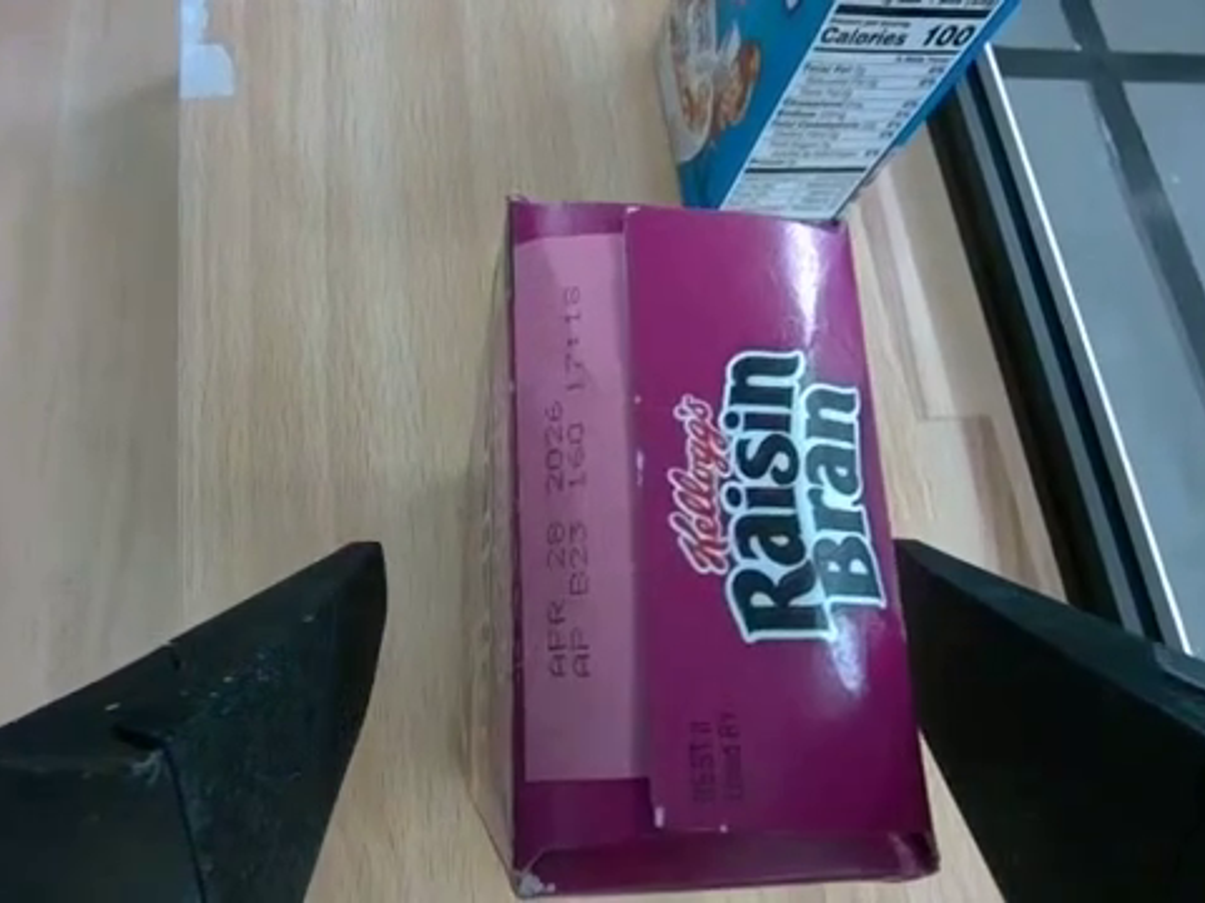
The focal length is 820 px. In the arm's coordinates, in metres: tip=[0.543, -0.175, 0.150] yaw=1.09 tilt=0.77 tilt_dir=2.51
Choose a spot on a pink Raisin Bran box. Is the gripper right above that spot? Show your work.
Pink Raisin Bran box: at (694, 748)
Going straight down, the gripper lands at: (655, 585)
Offset right in the picture ≈ -0.004 m
Offset up in the picture ≈ -0.021 m
Picture right, in the arm's axes = (cos(yaw), sin(yaw)) = (cos(1.09), sin(1.09)) = (0.462, 0.887)
Picture up, in the arm's axes = (-sin(yaw), cos(yaw)) = (-0.887, 0.462)
Move = offset right × picture right + offset up × picture up = -0.004 × (0.462, 0.887) + (-0.021) × (-0.887, 0.462) = (0.017, -0.013) m
Target = tip + move = (0.543, -0.175) + (0.017, -0.013) = (0.560, -0.188) m
Distance to move = √(0.017² + (-0.013)²) = 0.021 m
Lined up (within 0.02 m)? 0.021 ≥ 0.02, so no
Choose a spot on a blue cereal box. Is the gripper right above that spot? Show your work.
Blue cereal box: at (799, 79)
Going straight down, the gripper lands at: (655, 585)
Offset right in the picture ≈ 0.040 m
Offset up in the picture ≈ 0.117 m
Picture right, in the arm's axes = (cos(yaw), sin(yaw)) = (cos(1.09), sin(1.09)) = (0.462, 0.887)
Picture up, in the arm's axes = (-sin(yaw), cos(yaw)) = (-0.887, 0.462)
Move = offset right × picture right + offset up × picture up = 0.040 × (0.462, 0.887) + 0.117 × (-0.887, 0.462) = (-0.085, 0.090) m
Target = tip + move = (0.543, -0.175) + (-0.085, 0.090) = (0.458, -0.085) m
Distance to move = √((-0.085)² + 0.090²) = 0.124 m
Lined up (within 0.02 m)? 0.124 ≥ 0.02, so no
